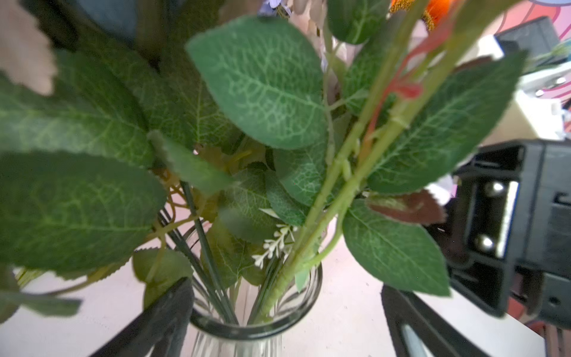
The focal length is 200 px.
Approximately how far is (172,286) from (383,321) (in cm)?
38.1

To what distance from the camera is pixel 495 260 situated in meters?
0.079

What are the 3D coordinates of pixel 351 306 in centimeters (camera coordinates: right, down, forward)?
(11.2, 21.6, 35.2)

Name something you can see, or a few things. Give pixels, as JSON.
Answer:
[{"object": "clear glass vase", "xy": [247, 343]}]

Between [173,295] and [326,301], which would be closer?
[173,295]

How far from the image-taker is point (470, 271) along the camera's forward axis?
0.085m

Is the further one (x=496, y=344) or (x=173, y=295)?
(x=496, y=344)

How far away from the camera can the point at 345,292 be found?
37.5 cm

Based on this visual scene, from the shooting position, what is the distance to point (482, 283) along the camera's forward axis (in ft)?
0.270

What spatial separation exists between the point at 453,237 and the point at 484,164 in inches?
1.29

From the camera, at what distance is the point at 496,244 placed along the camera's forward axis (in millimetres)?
81

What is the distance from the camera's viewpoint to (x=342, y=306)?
13.76 inches

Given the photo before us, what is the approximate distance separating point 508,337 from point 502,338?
14 millimetres

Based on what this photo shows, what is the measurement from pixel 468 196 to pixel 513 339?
0.492 meters

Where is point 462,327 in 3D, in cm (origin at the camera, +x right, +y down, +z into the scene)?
(31.5, 25.5, 35.9)

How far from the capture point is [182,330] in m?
0.092

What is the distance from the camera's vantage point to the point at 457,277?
0.087 metres

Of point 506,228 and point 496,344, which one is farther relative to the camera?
point 496,344
